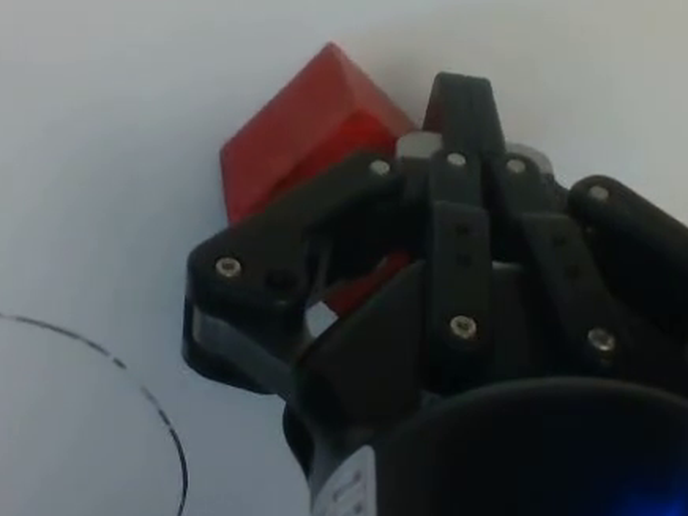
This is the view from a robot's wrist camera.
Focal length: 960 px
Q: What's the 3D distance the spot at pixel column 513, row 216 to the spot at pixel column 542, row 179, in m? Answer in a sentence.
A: As the crow flies, the spot at pixel column 513, row 216 to the spot at pixel column 542, row 179 is 0.020 m.
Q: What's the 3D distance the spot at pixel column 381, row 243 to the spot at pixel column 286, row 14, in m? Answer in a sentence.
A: As the crow flies, the spot at pixel column 381, row 243 to the spot at pixel column 286, row 14 is 0.110 m.
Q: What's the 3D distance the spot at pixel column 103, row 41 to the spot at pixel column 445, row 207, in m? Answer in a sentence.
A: As the crow flies, the spot at pixel column 103, row 41 to the spot at pixel column 445, row 207 is 0.144 m.
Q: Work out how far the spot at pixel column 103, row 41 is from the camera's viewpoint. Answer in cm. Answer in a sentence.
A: Along the camera's viewing axis, the spot at pixel column 103, row 41 is 26.9 cm out.
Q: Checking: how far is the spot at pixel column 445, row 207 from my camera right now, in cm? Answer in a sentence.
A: The spot at pixel column 445, row 207 sits 16.4 cm from the camera.
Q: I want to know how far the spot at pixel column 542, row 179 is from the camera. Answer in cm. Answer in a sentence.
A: The camera is separated from the spot at pixel column 542, row 179 by 18.1 cm.
